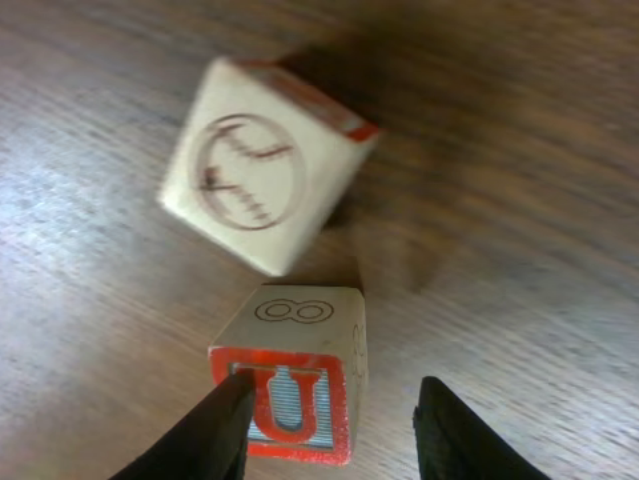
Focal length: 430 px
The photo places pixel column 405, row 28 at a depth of 91 mm.
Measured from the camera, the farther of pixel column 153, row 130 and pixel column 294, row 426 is pixel column 153, row 130.
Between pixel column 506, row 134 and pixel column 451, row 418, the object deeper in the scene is pixel column 506, row 134.
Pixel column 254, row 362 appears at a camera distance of 89 mm.
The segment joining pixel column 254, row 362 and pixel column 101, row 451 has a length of 112 mm.
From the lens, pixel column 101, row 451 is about 161 mm away.
